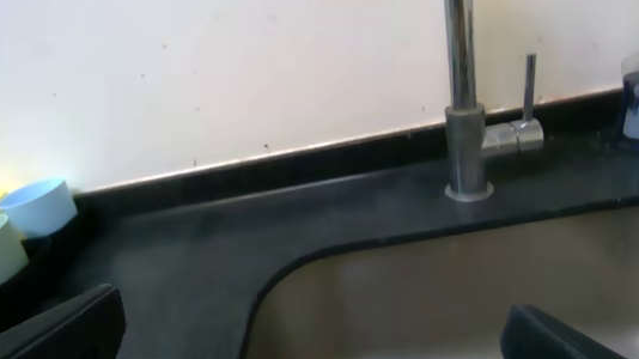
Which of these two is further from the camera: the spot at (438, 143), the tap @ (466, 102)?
spot at (438, 143)
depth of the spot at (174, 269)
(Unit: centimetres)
41.3
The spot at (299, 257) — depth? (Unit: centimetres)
37.9
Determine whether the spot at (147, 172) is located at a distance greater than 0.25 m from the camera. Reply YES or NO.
YES
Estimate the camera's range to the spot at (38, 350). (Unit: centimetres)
6.8
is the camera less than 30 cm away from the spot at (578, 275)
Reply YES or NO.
NO
